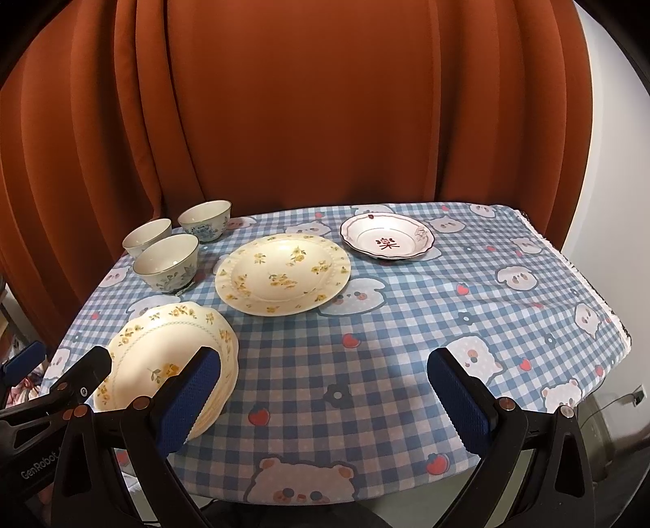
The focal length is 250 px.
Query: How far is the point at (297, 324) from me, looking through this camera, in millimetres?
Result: 326 mm
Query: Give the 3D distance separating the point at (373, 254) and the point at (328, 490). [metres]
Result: 0.332 m
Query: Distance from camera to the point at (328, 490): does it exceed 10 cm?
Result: yes
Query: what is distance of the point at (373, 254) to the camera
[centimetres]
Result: 39.3 cm
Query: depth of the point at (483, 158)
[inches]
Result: 21.4 in
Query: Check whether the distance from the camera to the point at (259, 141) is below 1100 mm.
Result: yes
